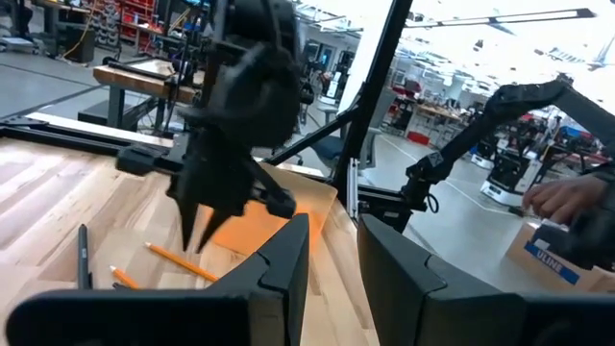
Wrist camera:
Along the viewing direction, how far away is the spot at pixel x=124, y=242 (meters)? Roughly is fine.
0.43 m
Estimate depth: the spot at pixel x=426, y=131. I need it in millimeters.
5011 mm
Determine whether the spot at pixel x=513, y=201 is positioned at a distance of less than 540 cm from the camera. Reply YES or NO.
YES
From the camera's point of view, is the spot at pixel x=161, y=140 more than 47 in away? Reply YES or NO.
NO
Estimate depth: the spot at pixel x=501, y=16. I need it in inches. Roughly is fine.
173 in
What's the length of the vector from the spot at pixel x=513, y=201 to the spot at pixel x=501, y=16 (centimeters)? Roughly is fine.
263 cm
